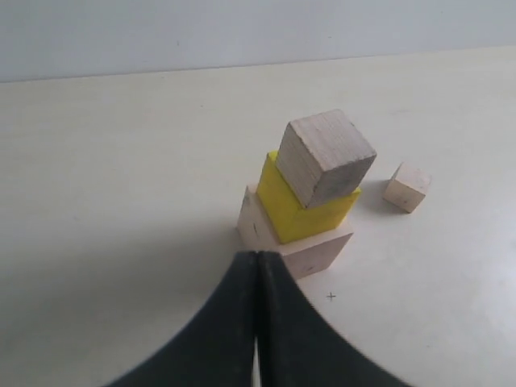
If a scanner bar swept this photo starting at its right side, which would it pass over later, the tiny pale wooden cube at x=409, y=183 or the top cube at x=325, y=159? the top cube
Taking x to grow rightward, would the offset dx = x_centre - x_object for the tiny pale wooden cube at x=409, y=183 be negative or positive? negative
